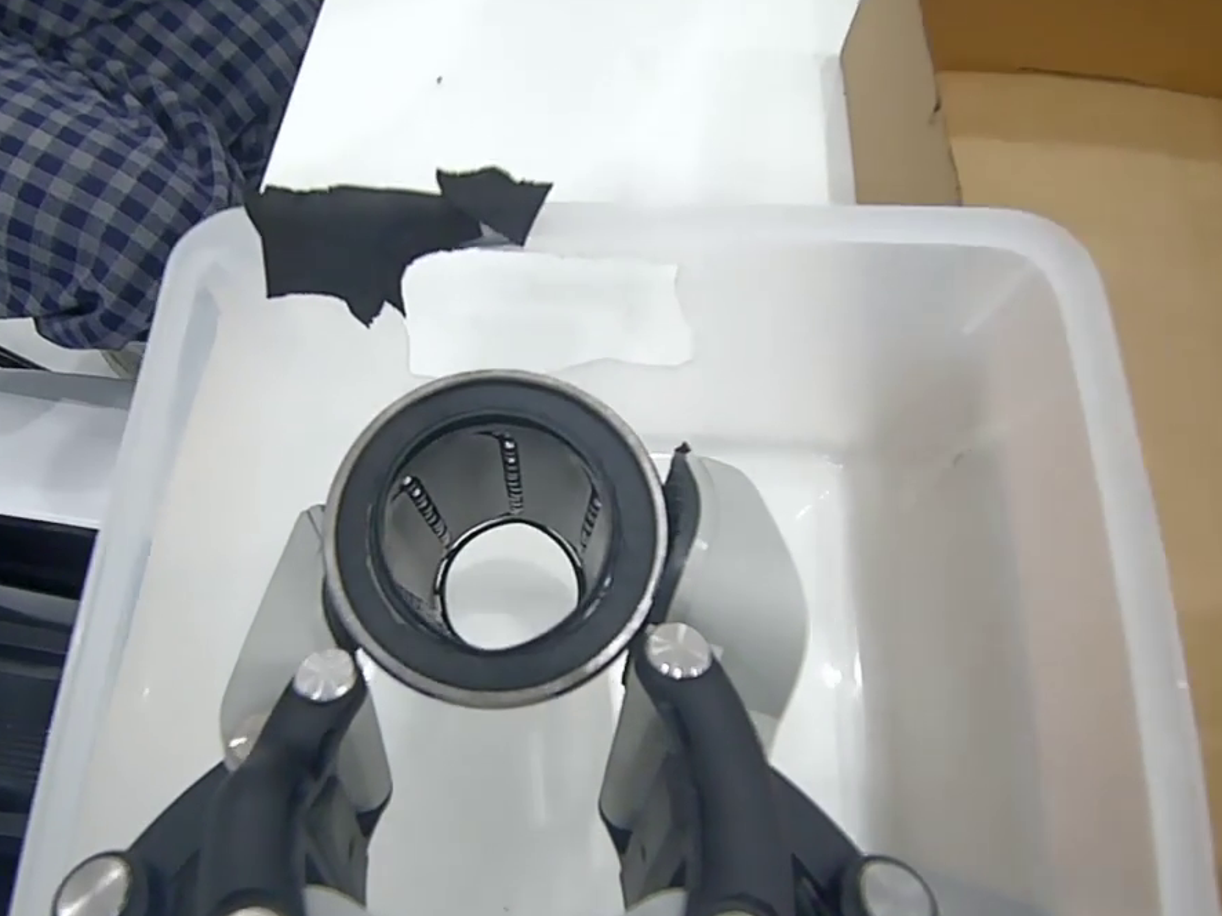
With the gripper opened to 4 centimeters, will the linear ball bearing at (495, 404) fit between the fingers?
No.
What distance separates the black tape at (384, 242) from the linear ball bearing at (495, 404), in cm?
6.0
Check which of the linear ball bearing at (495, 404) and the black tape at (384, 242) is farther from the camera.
black tape
